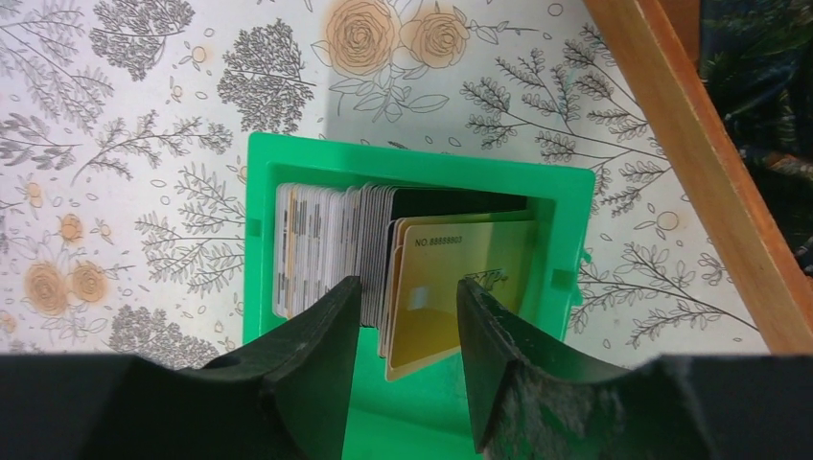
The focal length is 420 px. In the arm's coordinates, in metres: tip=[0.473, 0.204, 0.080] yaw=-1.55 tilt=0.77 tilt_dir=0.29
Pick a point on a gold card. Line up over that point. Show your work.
Gold card: pixel (481, 251)
Spot straight below the gripper: (408, 285)
Error right in the picture: about 0.023 m
Error up in the picture: about 0.009 m
Picture right, in the arm's axes = (cos(yaw), sin(yaw)) = (cos(-1.55), sin(-1.55)) = (0.021, -1.000)
Picture up, in the arm's axes = (-sin(yaw), cos(yaw)) = (1.000, 0.021)
Move = error right * picture right + error up * picture up = 0.023 * (0.021, -1.000) + 0.009 * (1.000, 0.021) = (0.009, -0.023) m
New position = tip + move = (0.473, 0.204) + (0.009, -0.023) = (0.482, 0.181) m
Length of the move = sqrt(0.009^2 + (-0.023)^2) = 0.025 m
Already lined up (within 0.02 m)? 0.025 >= 0.02, so no
